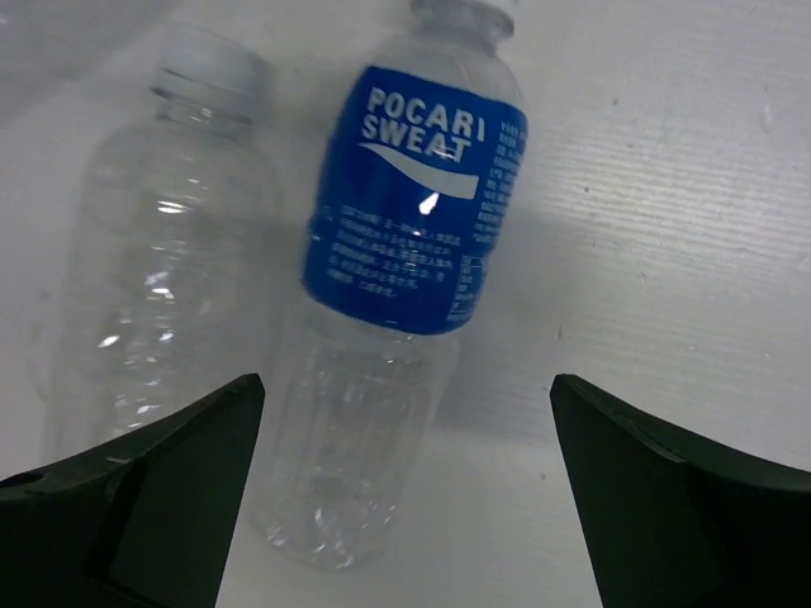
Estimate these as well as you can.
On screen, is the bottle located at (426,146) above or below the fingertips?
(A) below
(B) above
(B) above
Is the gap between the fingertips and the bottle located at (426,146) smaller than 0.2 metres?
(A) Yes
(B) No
(A) Yes
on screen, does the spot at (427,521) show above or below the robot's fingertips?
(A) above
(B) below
(B) below
